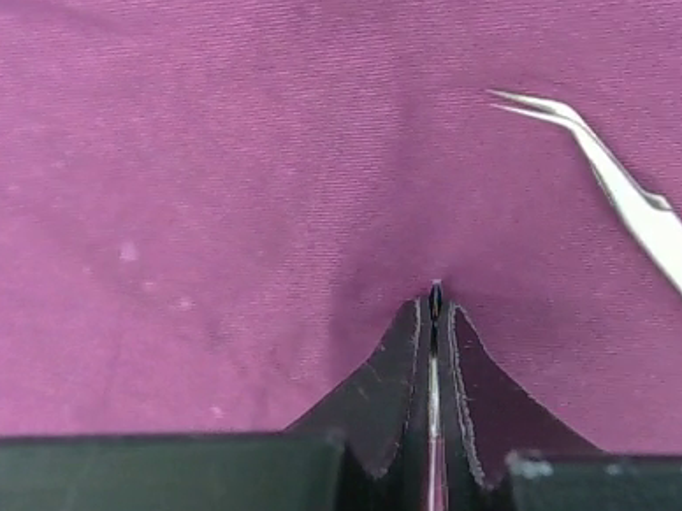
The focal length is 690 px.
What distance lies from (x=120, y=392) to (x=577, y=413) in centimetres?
10.7

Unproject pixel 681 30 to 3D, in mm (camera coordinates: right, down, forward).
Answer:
(62, -41, 117)

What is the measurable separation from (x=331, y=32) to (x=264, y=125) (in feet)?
0.075

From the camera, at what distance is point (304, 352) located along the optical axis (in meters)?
0.159

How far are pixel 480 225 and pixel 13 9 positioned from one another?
100 mm

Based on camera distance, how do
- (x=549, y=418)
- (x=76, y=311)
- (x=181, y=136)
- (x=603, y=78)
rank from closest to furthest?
1. (x=549, y=418)
2. (x=603, y=78)
3. (x=181, y=136)
4. (x=76, y=311)

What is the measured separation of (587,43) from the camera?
0.121 m

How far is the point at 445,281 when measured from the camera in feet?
0.478

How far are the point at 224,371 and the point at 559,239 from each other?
8.2 centimetres

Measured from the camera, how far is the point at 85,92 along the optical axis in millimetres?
144

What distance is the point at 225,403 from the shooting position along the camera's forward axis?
0.551 ft

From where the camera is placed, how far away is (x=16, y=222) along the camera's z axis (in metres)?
0.159

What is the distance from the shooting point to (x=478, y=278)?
14.4cm

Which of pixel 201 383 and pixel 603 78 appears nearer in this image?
pixel 603 78

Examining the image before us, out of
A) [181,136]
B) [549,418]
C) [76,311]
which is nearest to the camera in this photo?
[549,418]

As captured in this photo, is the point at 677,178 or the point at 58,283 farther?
the point at 58,283

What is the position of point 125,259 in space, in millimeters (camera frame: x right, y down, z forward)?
(-46, 1, 158)

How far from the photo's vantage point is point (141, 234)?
0.154 metres

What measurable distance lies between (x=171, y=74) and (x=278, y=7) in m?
0.025

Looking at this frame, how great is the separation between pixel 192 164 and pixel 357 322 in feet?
0.157

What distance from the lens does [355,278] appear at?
0.149 meters

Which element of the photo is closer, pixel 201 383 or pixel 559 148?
pixel 559 148

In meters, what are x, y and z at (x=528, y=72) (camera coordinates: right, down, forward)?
(0.035, -0.034, 0.126)
